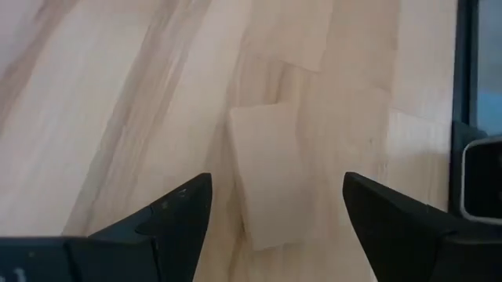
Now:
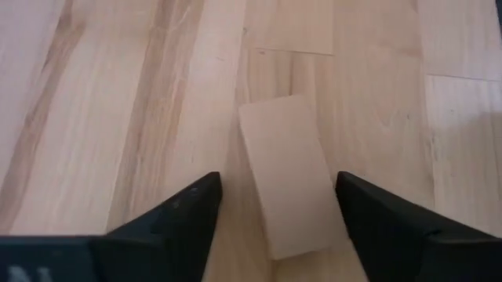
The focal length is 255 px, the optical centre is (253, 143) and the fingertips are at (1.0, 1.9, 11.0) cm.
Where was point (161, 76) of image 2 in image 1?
[158, 58]
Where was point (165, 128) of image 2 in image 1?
[154, 109]
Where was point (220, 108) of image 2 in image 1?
[211, 102]
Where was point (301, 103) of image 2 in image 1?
[286, 112]
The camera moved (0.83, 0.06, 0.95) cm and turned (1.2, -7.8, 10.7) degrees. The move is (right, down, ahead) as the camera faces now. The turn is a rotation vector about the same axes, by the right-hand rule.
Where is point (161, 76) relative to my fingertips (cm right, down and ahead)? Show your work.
Same point in image 1: (158, 58)
Lens distortion: small
Without the rotation = (158, 58) rotated by (-1.2, 7.8, -10.7) degrees = (183, 82)
Shift in x = 183 - 161 = 22 px
Pixels from centre = 183 - 253 = -70 px
Depth = (focal length * move right - pixels from centre * move ahead) / shift = (255 * 0.83 - (-70) * 0.95) / 22 = (211.65 - (-66.5)) / 22 = 278.15 / 22 = 12.6 cm
Right of the camera = (x - centre x) * depth / focal length = (161 - 253) * 12.6 / 255 = -4.5 cm
Down from the camera = (y - centre y) * depth / focal length = (76 - 143) * 12.6 / 255 = -3.3 cm
Offset = (right, down, depth) - fingertips = (-4.5, -3.3, 12.6) - (1.0, 1.9, 11.0) = (-5.5, -5.2, 1.6) cm
If I closed now, would that point be between the fingertips? no
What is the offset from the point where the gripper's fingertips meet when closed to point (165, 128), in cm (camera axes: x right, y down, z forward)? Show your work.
Same point in image 1: (154, 109)
Lens distortion: small
Without the rotation = (154, 109) rotated by (-1.2, 7.8, -10.7) degrees = (188, 131)
Shift in x = 188 - 165 = 23 px
Pixels from centre = 188 - 253 = -65 px
Depth = (focal length * move right - pixels from centre * move ahead) / shift = (255 * 0.83 - (-65) * 0.95) / 23 = (211.65 - (-61.75)) / 23 = 273.4 / 23 = 11.9 cm
Right of the camera = (x - centre x) * depth / focal length = (165 - 253) * 11.9 / 255 = -4.1 cm
Down from the camera = (y - centre y) * depth / focal length = (128 - 143) * 11.9 / 255 = -0.7 cm
Offset = (right, down, depth) - fingertips = (-4.1, -0.7, 11.9) - (1.0, 1.9, 11.0) = (-5.1, -2.6, 0.9) cm
If I closed now, would that point be between the fingertips? no
